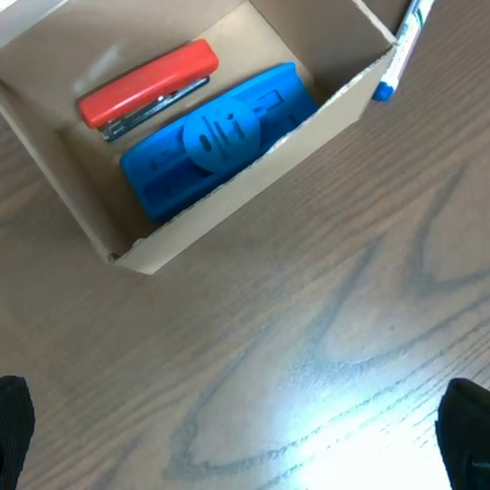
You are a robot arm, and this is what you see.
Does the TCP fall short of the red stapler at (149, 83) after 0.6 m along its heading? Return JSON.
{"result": false}
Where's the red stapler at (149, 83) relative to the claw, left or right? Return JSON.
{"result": "left"}
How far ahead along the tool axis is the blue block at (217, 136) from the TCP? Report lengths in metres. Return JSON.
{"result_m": 0.233}
